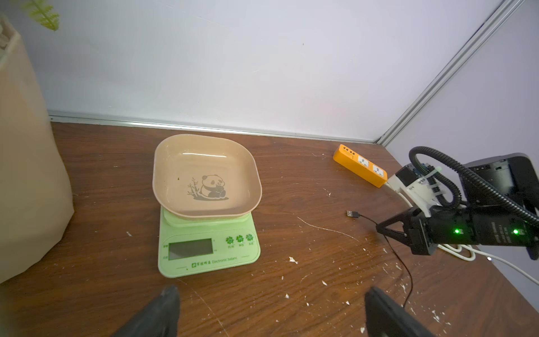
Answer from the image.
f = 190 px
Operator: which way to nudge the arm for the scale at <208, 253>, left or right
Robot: Left.
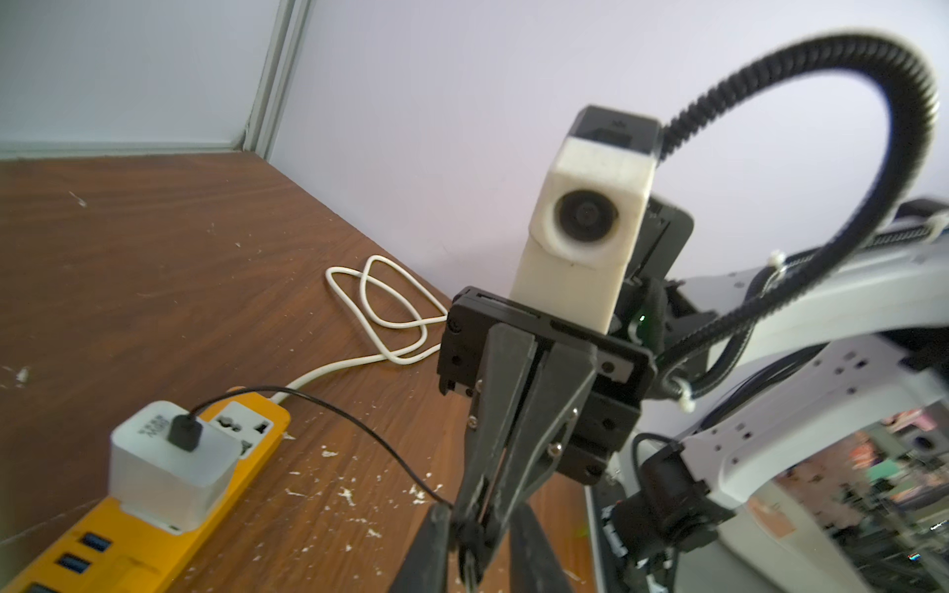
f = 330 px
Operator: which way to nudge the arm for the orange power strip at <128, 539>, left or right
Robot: Left.
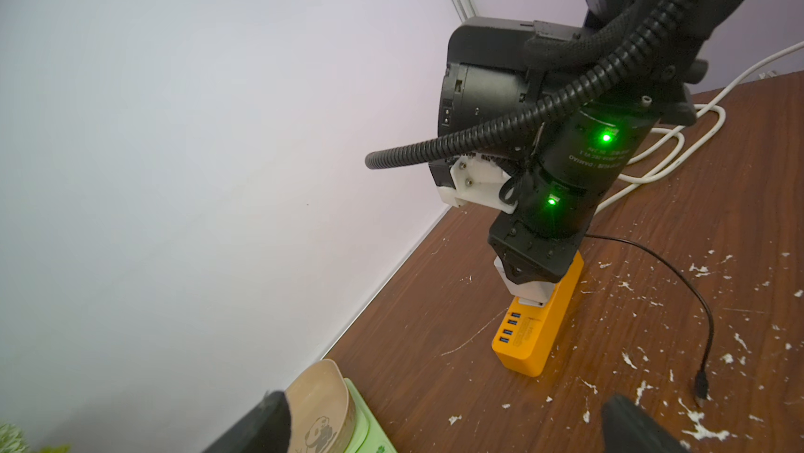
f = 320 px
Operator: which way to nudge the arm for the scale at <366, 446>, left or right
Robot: Left.
